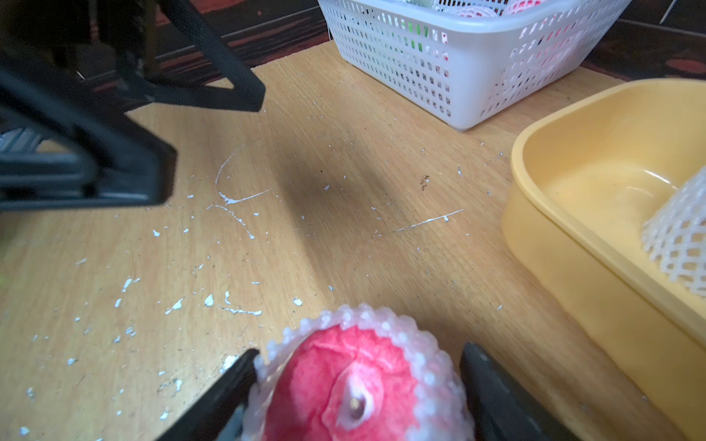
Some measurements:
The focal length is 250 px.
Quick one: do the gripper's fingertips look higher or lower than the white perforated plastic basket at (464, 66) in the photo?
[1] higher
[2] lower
2
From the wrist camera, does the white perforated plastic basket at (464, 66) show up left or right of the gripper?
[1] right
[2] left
1
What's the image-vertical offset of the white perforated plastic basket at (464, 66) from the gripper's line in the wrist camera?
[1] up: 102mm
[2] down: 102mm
1
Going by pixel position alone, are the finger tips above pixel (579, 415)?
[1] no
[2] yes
2
